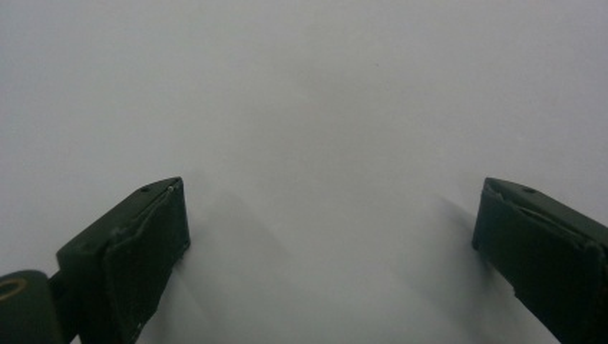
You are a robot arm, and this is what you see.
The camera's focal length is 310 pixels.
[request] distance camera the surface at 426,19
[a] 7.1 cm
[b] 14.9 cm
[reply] b
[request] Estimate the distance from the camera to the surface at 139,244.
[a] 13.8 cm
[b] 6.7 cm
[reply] b
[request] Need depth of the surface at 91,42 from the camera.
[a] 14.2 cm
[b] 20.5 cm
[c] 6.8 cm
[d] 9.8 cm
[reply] a
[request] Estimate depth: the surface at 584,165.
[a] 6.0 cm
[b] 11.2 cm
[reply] b
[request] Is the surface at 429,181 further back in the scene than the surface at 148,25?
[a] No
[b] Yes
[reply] a
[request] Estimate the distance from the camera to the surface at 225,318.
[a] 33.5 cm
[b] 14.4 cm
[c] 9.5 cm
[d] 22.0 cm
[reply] c
